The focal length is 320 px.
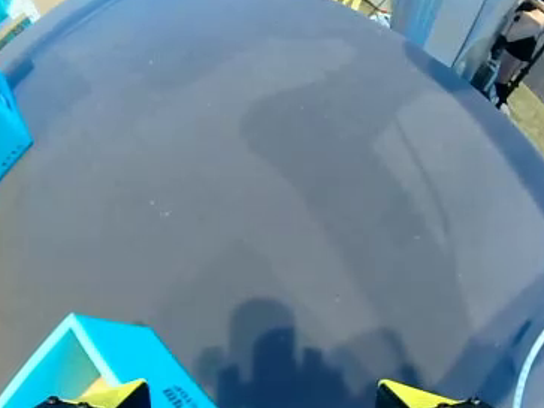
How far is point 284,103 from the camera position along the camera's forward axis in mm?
439

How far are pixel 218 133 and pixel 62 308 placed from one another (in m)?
0.31

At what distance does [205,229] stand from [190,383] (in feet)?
0.57

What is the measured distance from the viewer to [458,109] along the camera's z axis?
444 mm

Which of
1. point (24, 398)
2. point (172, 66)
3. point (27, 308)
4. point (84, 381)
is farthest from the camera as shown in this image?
point (172, 66)

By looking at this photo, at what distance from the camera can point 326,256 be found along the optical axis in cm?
34.3

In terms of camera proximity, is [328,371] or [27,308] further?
[27,308]

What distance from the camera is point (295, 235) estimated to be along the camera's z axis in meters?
0.35

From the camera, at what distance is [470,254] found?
34.1 cm

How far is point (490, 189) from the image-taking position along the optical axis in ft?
1.25

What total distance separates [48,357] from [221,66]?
18.26 inches

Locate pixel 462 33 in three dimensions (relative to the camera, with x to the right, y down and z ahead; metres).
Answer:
(0.524, -0.511, 0.679)

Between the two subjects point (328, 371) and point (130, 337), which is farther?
point (328, 371)

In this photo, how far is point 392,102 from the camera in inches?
17.44

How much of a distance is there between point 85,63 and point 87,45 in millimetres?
82

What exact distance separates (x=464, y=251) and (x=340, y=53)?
37.0cm

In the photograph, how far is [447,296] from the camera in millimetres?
319

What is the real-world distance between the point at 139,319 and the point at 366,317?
254 millimetres

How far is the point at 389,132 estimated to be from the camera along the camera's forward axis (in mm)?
417

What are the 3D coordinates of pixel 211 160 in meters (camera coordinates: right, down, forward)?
(-0.077, -0.057, 0.400)

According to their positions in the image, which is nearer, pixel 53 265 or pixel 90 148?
pixel 53 265

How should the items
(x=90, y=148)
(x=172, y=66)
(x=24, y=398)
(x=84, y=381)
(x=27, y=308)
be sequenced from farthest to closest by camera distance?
(x=172, y=66) → (x=90, y=148) → (x=27, y=308) → (x=84, y=381) → (x=24, y=398)

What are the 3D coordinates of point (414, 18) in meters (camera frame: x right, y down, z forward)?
(0.391, -0.542, 0.714)
